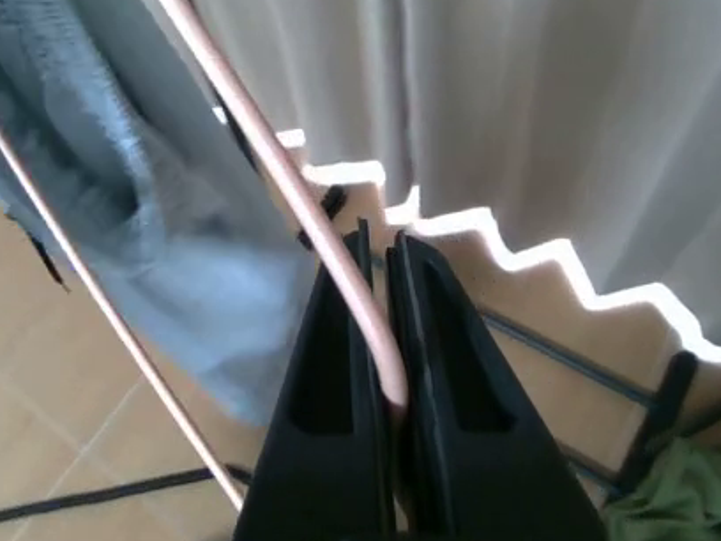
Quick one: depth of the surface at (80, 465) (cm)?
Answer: About 106cm
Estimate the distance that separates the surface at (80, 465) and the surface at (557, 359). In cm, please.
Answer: About 92cm
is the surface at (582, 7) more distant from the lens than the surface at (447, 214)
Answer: Nope
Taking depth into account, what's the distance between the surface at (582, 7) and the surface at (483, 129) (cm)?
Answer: About 29cm
